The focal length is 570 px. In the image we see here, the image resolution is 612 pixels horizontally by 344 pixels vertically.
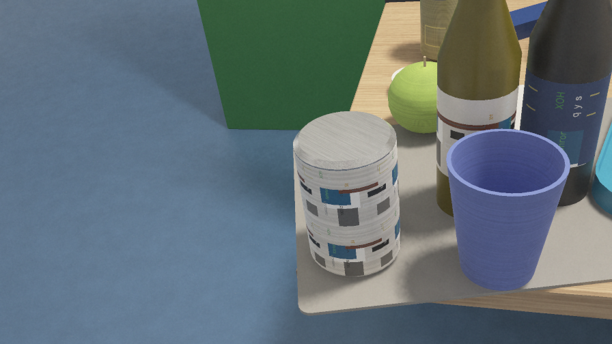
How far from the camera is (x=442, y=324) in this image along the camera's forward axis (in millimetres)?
1255

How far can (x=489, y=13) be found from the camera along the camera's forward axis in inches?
15.26

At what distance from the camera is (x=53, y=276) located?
1.54m

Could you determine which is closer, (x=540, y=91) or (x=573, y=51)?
(x=573, y=51)

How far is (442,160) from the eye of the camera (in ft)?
1.52

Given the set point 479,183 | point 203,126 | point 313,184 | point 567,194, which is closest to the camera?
point 313,184

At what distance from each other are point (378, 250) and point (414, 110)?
182 mm

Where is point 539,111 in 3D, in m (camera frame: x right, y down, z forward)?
(0.180, -0.047, 0.440)

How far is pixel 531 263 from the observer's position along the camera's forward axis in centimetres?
40.0

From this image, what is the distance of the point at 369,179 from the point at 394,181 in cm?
3.0

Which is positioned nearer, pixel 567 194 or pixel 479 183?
pixel 479 183

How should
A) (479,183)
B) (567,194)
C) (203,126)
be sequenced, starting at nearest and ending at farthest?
(479,183), (567,194), (203,126)

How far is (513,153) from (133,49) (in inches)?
104.89

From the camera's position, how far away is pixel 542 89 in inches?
16.91

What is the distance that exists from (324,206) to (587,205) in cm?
23.2

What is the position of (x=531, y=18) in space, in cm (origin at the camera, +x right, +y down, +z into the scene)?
(29.6, -20.1, 74.9)

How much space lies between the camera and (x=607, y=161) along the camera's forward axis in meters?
0.52

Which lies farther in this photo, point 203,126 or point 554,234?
point 203,126

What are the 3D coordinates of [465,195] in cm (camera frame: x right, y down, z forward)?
(10.4, 1.5, 37.2)

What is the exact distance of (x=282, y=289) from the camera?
1.40 m

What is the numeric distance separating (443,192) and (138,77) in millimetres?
2266

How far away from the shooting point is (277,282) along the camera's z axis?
141.9cm

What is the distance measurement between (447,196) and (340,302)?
0.431 feet
